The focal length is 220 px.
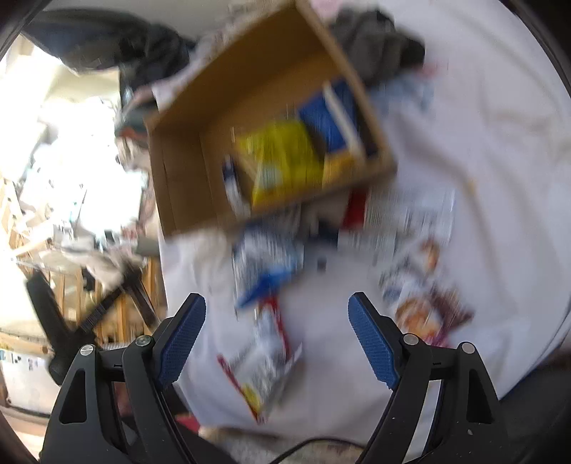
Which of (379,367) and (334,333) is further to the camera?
(334,333)

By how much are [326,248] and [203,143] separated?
277 millimetres

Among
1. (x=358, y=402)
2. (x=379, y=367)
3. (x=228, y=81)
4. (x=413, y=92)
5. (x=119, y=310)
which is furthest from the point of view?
(x=119, y=310)

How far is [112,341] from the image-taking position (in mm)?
1355

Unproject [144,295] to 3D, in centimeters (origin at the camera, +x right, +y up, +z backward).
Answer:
(-15.9, -7.0, -22.5)

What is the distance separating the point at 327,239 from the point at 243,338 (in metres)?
0.168

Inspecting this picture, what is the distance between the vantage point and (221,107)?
28.0 cm

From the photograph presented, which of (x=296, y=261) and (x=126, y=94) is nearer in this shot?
(x=296, y=261)

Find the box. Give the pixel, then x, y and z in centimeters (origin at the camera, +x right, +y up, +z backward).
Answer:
(186, 143), at (-15.1, 15.8, -32.3)

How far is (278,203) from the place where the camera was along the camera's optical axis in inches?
6.62

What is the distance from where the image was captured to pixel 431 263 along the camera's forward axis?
0.136m

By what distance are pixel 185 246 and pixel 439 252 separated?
406 millimetres

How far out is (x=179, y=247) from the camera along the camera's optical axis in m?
0.428

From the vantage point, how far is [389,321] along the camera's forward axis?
0.082m

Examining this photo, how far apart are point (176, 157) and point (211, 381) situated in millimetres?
342

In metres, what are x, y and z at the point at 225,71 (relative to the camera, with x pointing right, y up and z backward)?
(-0.060, 0.198, -0.203)

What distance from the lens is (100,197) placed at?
1.981 m

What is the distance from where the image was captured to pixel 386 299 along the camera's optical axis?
0.163 m
